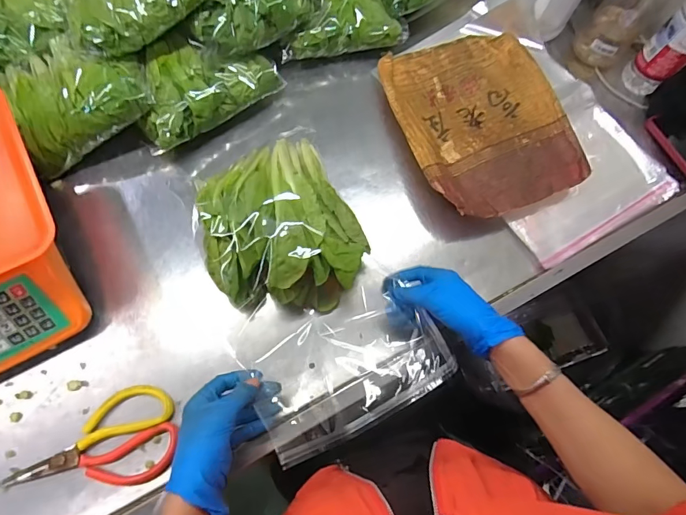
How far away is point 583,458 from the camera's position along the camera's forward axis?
1.206ft

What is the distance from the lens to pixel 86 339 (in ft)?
1.634

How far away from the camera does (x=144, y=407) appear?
1.541ft

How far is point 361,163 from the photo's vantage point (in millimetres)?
600

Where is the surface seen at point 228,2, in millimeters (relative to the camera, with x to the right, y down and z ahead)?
(-148, -328, 534)

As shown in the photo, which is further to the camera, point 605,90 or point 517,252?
point 605,90

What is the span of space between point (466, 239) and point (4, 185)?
0.552 metres

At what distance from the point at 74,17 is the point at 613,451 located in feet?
2.438

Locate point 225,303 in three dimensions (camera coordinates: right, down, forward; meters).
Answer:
(-0.145, 0.057, 0.513)

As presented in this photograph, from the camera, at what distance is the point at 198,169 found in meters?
0.644

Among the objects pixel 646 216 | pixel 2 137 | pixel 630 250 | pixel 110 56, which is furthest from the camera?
pixel 630 250

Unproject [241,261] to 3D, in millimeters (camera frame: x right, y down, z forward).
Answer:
(-114, 4, 468)

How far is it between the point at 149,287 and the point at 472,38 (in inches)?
24.38

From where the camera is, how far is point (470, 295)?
17.39 inches

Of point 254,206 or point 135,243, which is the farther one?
point 135,243

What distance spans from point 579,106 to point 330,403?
58.5 centimetres

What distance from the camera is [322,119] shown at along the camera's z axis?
0.614 metres

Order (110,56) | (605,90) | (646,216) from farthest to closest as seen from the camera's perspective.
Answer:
1. (605,90)
2. (646,216)
3. (110,56)

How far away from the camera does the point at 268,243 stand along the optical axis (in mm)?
464

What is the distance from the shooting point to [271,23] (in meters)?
0.567

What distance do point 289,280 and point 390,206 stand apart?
198 millimetres

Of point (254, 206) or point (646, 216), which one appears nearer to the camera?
point (254, 206)

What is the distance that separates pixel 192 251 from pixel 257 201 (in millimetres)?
125
